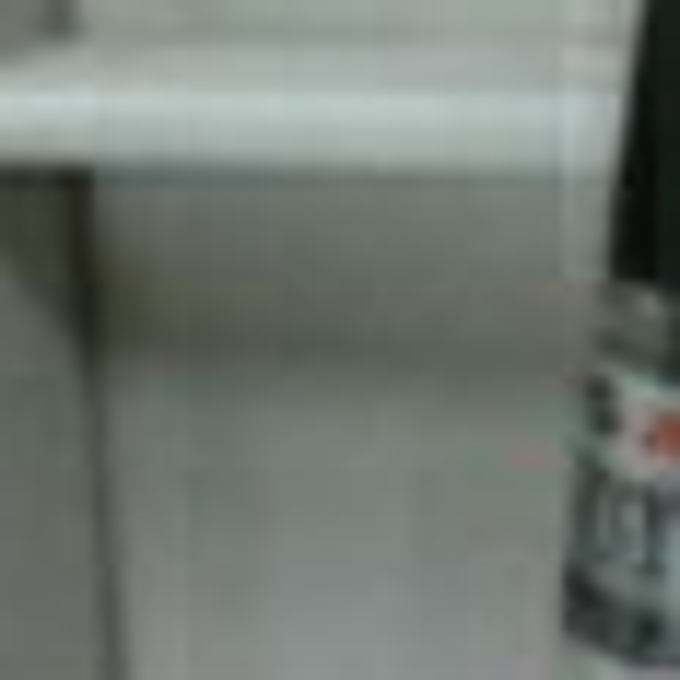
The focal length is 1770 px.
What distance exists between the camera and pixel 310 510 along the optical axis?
0.11 meters

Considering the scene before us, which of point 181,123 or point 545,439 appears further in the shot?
point 545,439

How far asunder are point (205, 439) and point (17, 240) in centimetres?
1.9

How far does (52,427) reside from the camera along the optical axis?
0.11 metres

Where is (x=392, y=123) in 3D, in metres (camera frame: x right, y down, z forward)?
(0.003, -0.010, 0.086)

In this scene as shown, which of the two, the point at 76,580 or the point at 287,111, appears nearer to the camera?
the point at 287,111

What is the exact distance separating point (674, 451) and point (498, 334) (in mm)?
31

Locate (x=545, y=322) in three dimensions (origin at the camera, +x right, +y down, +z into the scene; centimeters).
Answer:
(1.2, -0.1, 10.6)

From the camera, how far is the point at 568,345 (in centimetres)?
10.6

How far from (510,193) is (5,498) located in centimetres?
3.4

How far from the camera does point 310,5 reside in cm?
10.4

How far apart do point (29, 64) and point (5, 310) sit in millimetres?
14

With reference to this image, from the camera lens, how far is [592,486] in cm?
8.1

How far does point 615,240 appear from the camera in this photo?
0.255ft

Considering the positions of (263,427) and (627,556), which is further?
(263,427)

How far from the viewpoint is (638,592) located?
0.261ft

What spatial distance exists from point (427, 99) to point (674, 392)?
0.02 m

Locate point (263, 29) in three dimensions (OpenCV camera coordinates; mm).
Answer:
(-4, -18, 105)

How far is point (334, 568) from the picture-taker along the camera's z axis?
0.376ft

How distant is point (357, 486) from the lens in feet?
0.37

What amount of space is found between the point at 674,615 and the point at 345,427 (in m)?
0.04
